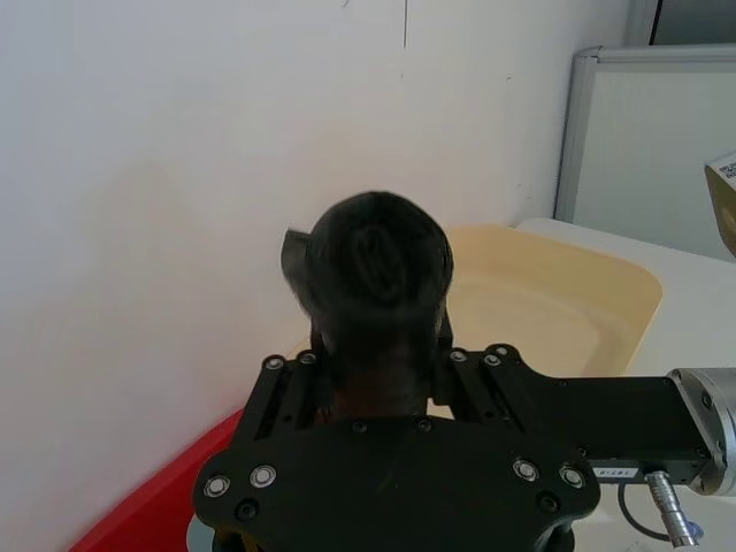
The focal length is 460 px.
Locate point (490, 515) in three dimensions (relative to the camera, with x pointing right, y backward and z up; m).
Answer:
(0.024, -0.091, -0.047)

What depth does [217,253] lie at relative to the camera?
0.340 metres

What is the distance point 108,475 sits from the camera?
0.326 m

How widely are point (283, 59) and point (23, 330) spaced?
24.6 cm

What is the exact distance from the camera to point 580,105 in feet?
2.443

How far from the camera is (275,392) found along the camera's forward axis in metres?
0.142

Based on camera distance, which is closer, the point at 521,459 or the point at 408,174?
the point at 521,459

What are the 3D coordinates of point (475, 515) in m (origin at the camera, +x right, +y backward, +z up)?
(0.021, -0.091, -0.047)

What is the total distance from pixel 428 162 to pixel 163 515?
0.417 metres

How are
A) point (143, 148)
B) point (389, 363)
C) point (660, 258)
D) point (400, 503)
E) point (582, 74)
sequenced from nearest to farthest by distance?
point (400, 503) → point (389, 363) → point (143, 148) → point (660, 258) → point (582, 74)

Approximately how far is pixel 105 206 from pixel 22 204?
4.1 centimetres

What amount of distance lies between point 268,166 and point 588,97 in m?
0.617

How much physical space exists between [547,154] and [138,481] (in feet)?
2.391

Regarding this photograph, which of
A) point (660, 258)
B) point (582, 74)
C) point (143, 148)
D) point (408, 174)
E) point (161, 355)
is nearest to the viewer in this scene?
point (143, 148)

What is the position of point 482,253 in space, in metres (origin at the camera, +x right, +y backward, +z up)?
(0.148, -0.591, 0.036)

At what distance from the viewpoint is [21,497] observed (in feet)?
0.936

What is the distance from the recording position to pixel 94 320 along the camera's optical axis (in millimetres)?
287

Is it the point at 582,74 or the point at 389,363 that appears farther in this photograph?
the point at 582,74

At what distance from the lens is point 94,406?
0.303 metres

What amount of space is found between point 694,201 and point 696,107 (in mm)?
145

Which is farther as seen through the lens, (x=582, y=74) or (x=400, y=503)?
(x=582, y=74)

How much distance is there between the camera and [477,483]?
0.319 feet

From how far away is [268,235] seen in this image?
0.370 meters
